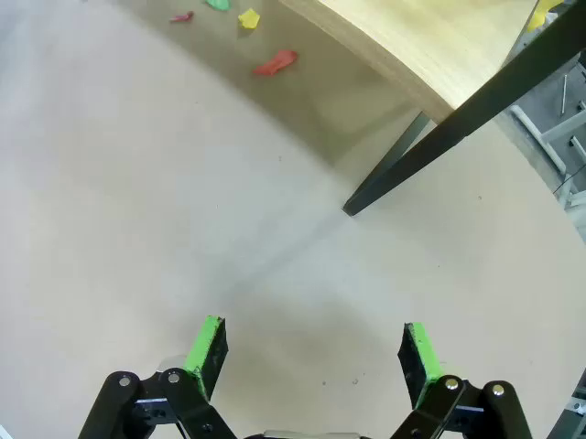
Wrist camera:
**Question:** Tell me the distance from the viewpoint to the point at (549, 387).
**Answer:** 22.3 cm

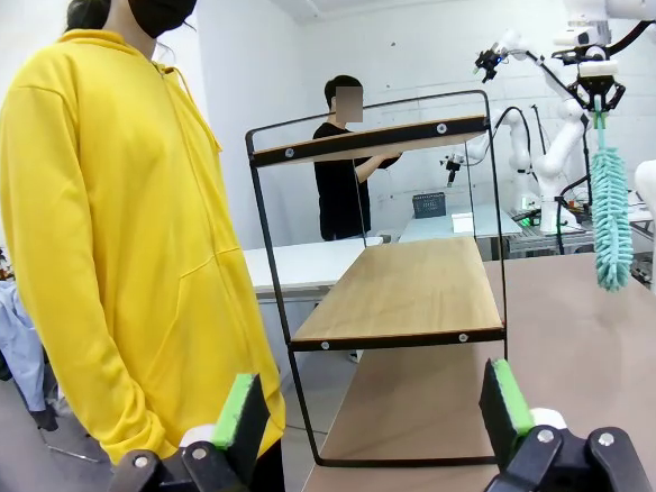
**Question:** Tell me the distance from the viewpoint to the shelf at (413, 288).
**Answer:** 46.9 cm

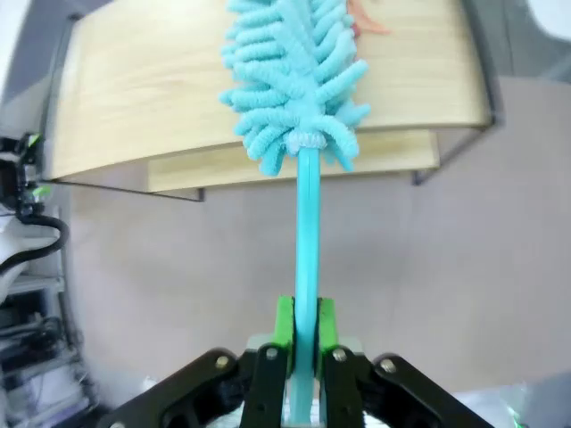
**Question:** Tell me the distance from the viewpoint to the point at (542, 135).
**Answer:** 40.4 cm

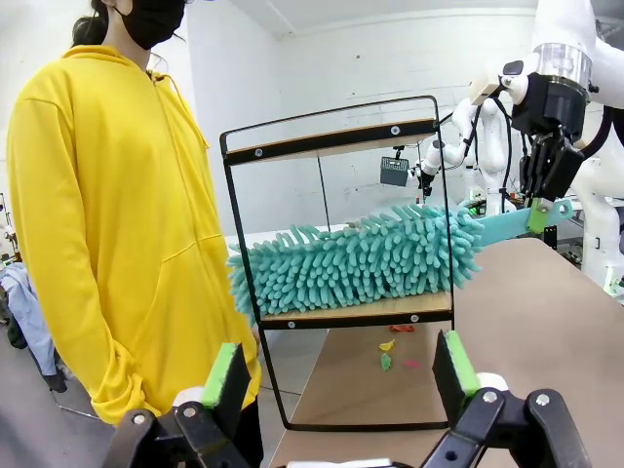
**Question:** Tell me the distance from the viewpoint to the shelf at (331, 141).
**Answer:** 30.9 cm

